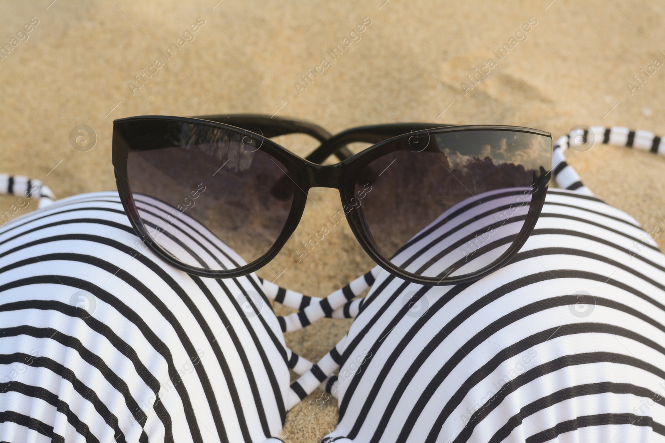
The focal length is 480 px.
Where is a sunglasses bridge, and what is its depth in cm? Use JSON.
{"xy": [324, 174], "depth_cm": 16.1}
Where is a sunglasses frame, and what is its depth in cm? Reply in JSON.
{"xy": [322, 177], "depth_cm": 16.1}
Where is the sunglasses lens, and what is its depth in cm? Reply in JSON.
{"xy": [451, 199], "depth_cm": 16.6}
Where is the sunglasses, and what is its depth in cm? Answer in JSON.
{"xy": [379, 190], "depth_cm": 16.3}
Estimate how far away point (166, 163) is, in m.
0.167
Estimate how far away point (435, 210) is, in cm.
16.7
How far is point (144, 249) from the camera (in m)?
0.159
